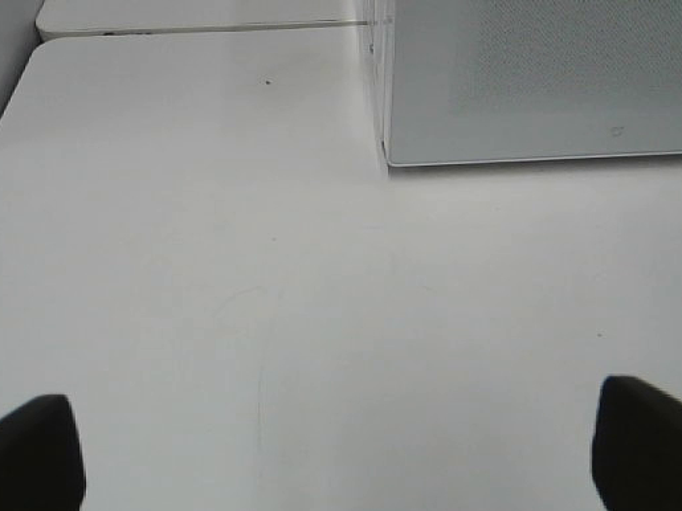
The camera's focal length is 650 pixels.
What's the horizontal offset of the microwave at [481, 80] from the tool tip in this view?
right: 10.7 cm
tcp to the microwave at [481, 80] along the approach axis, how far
approximately 38.6 cm
